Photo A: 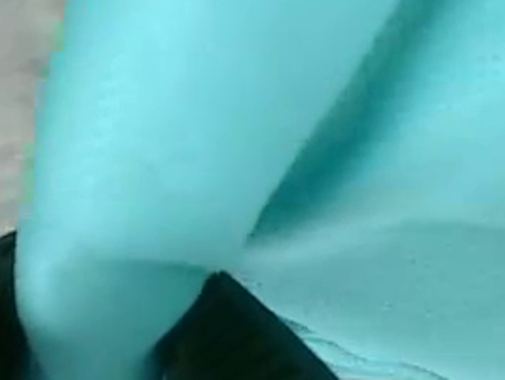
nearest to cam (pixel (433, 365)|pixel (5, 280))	pixel (5, 280)
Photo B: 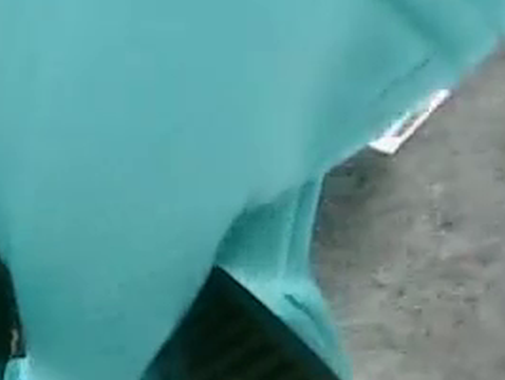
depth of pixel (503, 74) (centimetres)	17.3
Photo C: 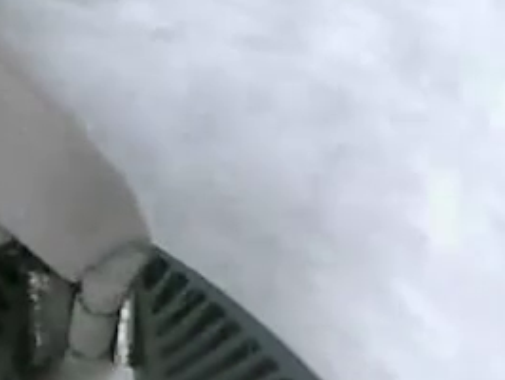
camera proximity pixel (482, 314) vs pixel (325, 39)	pixel (325, 39)
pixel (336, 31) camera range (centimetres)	20.7
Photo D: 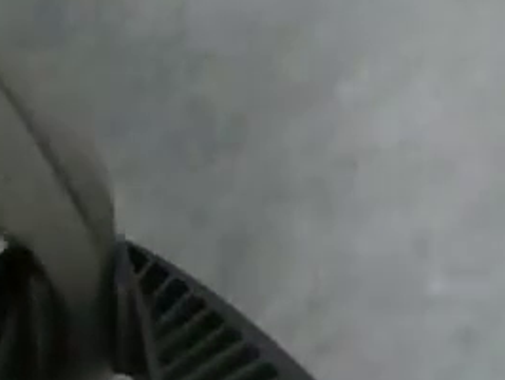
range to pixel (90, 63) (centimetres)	24.8
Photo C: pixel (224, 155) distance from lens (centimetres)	20.6
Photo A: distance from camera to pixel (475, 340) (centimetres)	16.2
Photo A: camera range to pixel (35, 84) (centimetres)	16.1
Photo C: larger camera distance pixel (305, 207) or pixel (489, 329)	pixel (489, 329)
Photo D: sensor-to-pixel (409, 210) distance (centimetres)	31.5
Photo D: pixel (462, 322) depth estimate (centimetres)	33.0
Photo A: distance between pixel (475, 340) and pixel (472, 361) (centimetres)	0.6
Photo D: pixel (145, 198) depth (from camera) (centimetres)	26.0
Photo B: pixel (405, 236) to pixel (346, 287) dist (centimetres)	1.7
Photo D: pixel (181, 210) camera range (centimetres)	26.6
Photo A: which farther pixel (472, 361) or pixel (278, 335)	pixel (472, 361)
